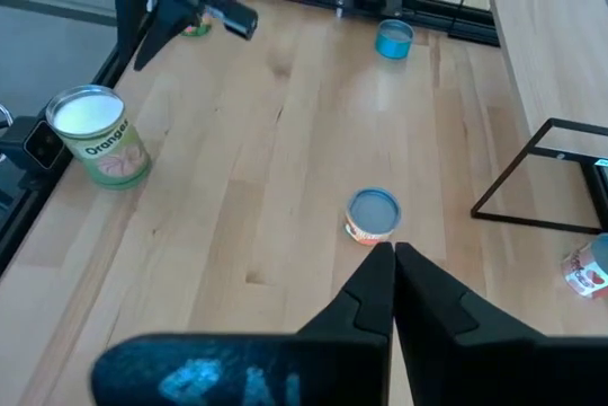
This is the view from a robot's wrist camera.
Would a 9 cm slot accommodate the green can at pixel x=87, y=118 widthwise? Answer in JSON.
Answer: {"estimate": true}
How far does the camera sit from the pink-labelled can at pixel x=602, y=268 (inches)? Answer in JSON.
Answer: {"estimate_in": 16.4}
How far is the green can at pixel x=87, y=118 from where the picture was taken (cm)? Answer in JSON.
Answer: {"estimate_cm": 35.7}
